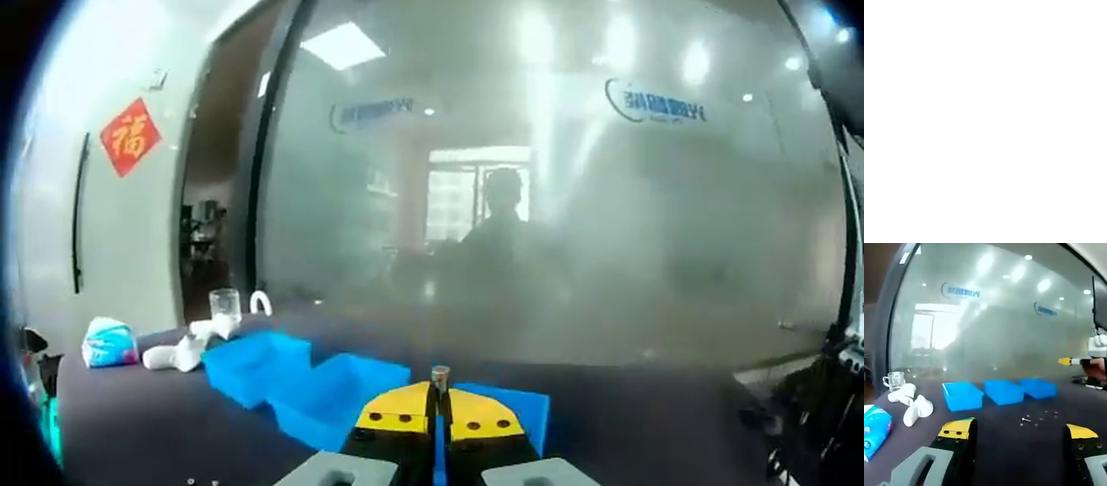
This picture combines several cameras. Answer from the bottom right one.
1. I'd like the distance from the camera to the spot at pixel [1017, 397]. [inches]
18.5 in or so.
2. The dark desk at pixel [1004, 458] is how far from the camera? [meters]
Roughly 0.200 m from the viewpoint.
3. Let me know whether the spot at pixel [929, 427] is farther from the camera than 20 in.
no
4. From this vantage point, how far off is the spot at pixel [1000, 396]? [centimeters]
The depth is 44.5 cm.
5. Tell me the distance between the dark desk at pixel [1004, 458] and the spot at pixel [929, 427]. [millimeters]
202 mm
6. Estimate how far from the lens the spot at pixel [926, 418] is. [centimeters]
Maybe 33.5 cm.
